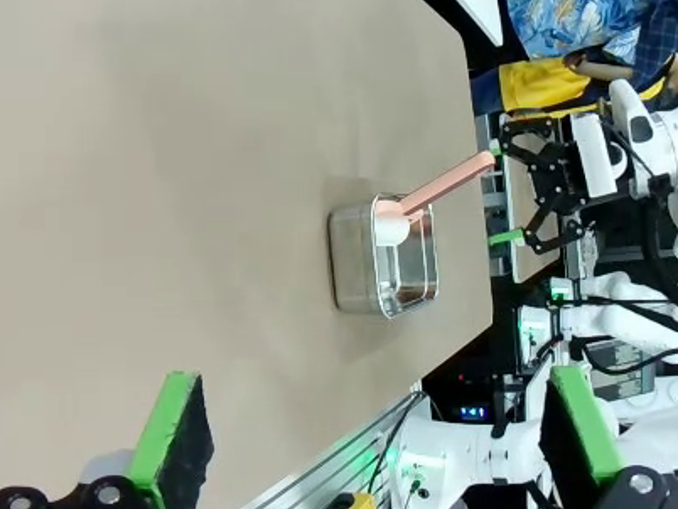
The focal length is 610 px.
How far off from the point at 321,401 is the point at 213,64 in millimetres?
326

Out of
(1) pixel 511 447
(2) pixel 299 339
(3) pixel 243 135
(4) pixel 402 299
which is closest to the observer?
(3) pixel 243 135

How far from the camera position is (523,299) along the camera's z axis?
216.6 centimetres

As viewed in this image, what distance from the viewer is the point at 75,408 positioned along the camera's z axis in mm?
331

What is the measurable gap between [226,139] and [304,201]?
125 millimetres

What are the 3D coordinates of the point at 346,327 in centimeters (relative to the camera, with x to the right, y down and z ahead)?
(0.8, 7.7, 64.0)

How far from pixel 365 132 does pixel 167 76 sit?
0.339 metres

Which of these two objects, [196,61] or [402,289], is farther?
[402,289]

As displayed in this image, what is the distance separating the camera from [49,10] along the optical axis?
1.054 ft

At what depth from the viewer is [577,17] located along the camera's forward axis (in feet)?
5.843

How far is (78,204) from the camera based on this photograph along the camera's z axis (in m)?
0.345

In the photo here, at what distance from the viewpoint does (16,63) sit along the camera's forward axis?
302 millimetres

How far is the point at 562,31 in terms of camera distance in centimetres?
182.2

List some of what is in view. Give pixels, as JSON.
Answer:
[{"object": "pan", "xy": [385, 258]}]

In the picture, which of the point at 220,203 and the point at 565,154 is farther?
the point at 565,154

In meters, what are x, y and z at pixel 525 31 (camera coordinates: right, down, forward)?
(0.616, -0.737, 1.871)

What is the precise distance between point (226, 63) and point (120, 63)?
121 mm

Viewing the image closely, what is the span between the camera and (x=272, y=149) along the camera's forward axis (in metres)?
0.540
